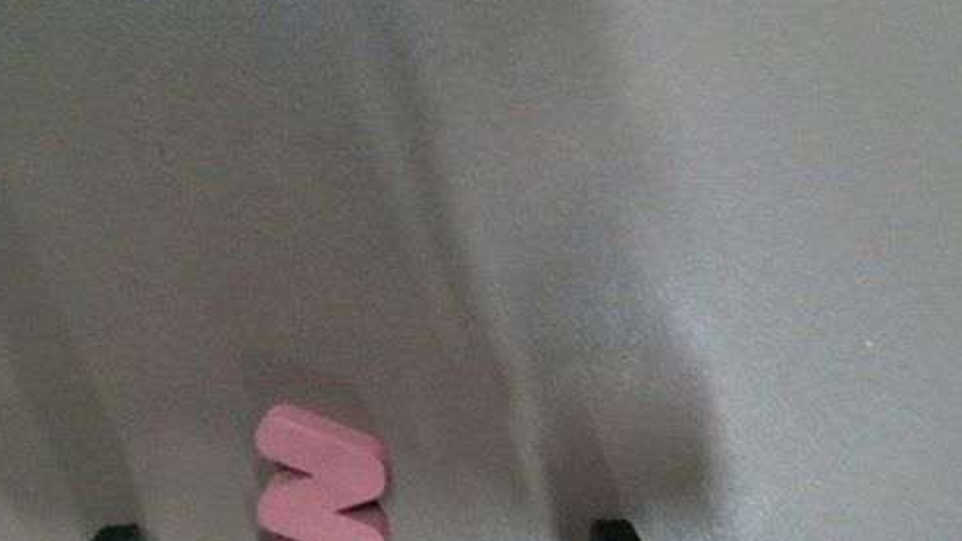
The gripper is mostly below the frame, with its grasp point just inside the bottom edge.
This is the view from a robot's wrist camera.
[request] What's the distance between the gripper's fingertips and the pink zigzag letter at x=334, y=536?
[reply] approx 26 millimeters
